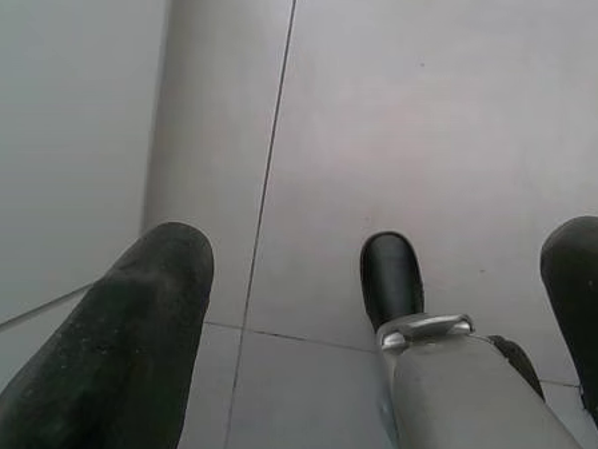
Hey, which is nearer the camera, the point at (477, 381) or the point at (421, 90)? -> I'd say the point at (477, 381).
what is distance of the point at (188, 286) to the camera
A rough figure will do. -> That's 9 centimetres.
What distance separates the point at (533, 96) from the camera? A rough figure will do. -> Maybe 61 centimetres.
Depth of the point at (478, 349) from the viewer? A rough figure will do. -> The point at (478, 349) sits about 29 centimetres away.
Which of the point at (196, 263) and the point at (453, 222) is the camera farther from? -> Probably the point at (453, 222).
